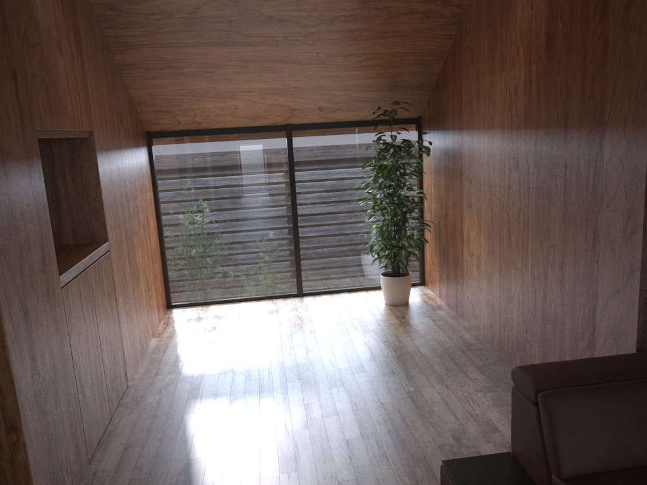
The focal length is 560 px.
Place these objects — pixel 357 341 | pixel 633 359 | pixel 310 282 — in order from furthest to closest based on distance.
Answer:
1. pixel 310 282
2. pixel 357 341
3. pixel 633 359

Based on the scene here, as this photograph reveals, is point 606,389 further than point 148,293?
No

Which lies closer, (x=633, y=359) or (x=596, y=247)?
(x=633, y=359)

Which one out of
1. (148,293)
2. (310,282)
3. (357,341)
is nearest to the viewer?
(357,341)

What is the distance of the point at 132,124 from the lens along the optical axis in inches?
165

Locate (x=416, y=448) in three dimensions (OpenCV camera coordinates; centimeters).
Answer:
(39, 95, 263)

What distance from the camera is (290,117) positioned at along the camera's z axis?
477 cm

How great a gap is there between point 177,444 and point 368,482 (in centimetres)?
100

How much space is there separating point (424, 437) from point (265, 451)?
0.77 metres

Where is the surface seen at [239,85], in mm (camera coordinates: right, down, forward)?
(-708, -1221, 4269)

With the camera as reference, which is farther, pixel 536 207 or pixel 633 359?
pixel 536 207

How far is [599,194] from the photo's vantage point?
2.46 meters

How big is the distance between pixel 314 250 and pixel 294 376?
1.83m

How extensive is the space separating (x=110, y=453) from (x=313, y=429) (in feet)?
3.27

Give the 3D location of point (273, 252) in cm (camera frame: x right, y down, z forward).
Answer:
(-54, 7, 508)

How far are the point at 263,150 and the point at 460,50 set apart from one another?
6.11 ft

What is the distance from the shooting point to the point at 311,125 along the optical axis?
4889 mm

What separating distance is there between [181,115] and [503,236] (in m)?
2.72

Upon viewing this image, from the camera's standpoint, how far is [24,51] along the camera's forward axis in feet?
7.53

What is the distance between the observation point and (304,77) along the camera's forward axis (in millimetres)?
4267

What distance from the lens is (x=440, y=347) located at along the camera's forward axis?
3803 mm

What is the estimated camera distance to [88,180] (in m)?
3.22

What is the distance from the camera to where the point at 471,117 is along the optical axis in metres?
3.84
